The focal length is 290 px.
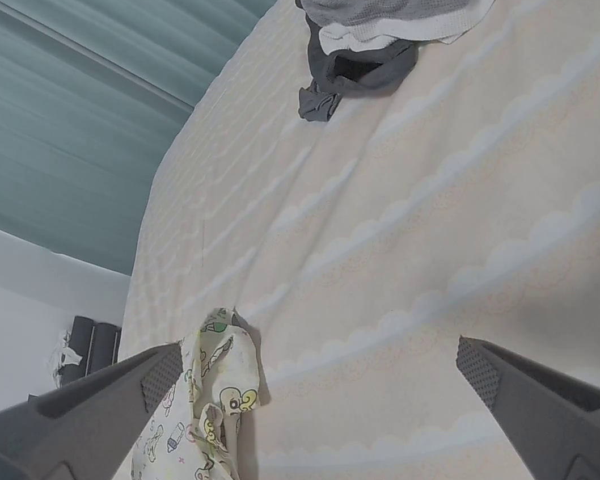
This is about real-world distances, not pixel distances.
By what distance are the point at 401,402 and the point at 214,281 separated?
1.058 feet

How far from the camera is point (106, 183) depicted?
163.4 centimetres

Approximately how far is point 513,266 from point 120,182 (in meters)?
2.00

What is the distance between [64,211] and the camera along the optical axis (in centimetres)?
169.3

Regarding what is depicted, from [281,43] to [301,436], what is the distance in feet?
2.33

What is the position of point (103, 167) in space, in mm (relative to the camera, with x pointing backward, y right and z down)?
(-1544, -1192, -406)

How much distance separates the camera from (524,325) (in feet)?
0.42

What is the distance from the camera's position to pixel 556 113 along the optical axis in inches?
5.22

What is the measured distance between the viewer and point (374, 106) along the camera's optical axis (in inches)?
10.72

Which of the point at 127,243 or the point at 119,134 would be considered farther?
the point at 127,243

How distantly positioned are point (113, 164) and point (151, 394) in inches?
74.15

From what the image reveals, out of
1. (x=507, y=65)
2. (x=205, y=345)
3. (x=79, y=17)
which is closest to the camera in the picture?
(x=507, y=65)

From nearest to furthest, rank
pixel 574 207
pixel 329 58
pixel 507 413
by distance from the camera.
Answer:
pixel 507 413 < pixel 574 207 < pixel 329 58

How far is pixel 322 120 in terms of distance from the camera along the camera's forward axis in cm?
32.8

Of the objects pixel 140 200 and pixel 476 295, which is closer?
pixel 476 295

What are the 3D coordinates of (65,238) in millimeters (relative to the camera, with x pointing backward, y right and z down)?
(-1866, -1753, 34)

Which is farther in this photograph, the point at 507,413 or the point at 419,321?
the point at 419,321

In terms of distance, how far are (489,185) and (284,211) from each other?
0.22m

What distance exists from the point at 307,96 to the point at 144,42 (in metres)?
1.28

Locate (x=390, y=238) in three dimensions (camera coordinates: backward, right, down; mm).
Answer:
(-214, 67, -1)

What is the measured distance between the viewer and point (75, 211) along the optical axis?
1722mm

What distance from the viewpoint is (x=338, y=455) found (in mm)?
188

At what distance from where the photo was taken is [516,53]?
0.16m
